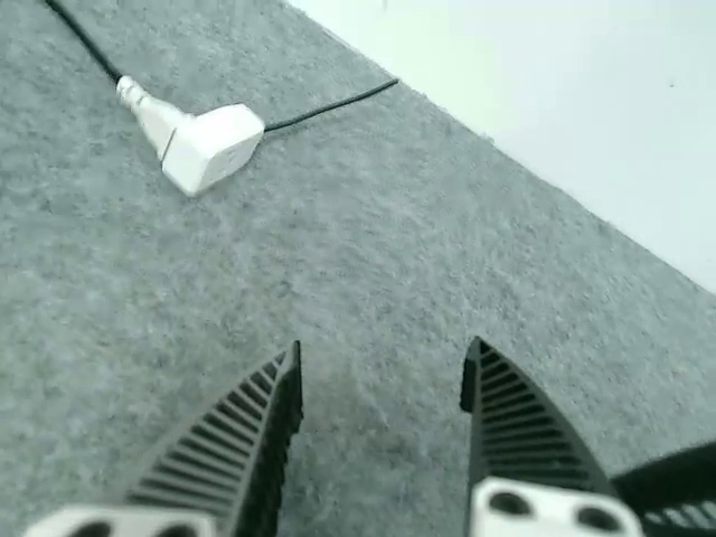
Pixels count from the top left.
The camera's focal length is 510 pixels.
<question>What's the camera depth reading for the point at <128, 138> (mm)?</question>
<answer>~197mm</answer>
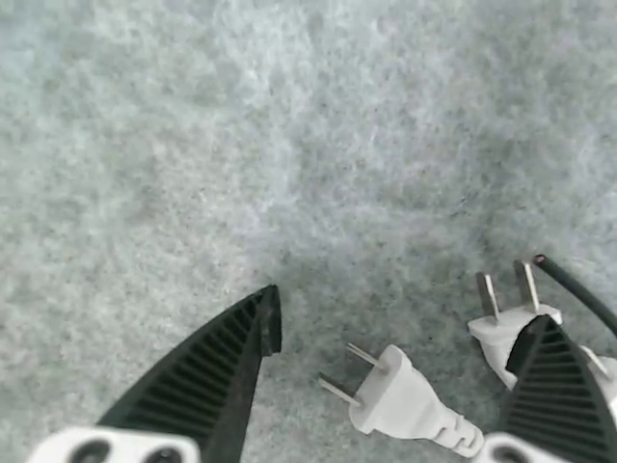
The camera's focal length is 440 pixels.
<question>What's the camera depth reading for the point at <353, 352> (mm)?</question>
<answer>~132mm</answer>
